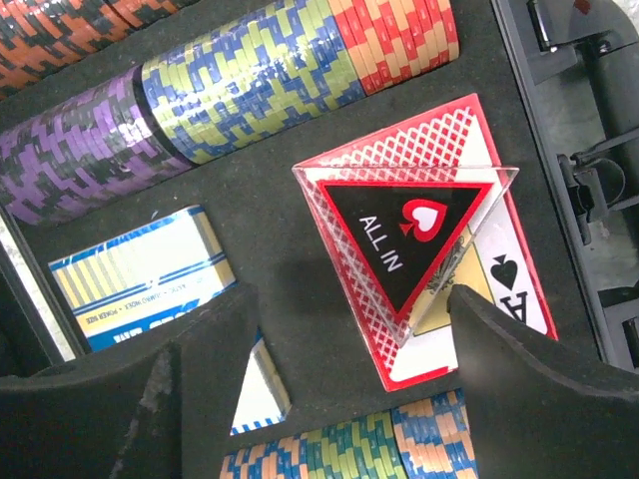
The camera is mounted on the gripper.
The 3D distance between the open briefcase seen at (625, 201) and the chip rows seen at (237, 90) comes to 15.2 cm.
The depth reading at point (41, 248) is 18.9 cm.
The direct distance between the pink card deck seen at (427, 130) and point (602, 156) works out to 8.2 cm.
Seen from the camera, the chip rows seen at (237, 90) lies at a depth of 14.0 cm.
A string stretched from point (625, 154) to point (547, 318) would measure 7.8 cm.
